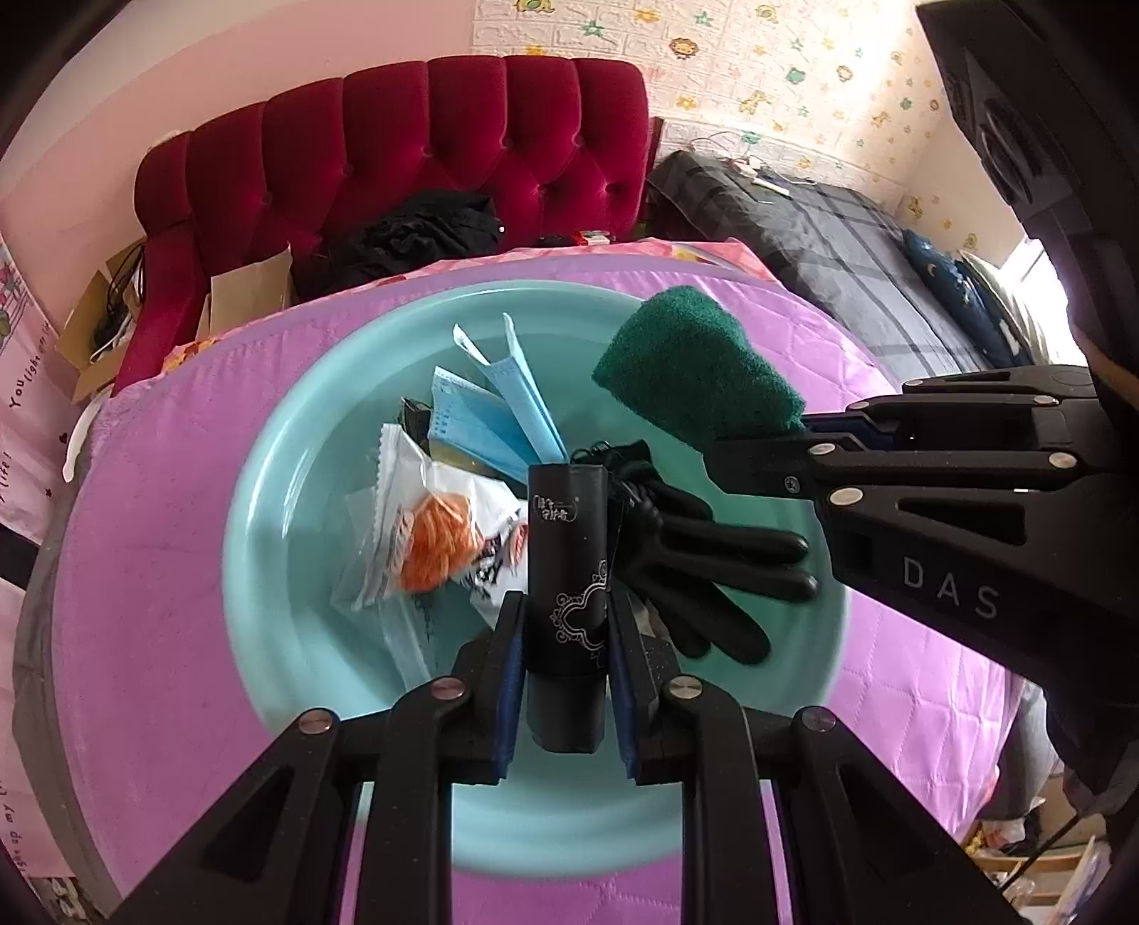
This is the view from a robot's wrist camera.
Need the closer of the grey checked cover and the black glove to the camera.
black glove
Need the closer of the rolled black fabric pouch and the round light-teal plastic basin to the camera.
rolled black fabric pouch
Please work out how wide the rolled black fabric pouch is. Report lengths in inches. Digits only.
0.8
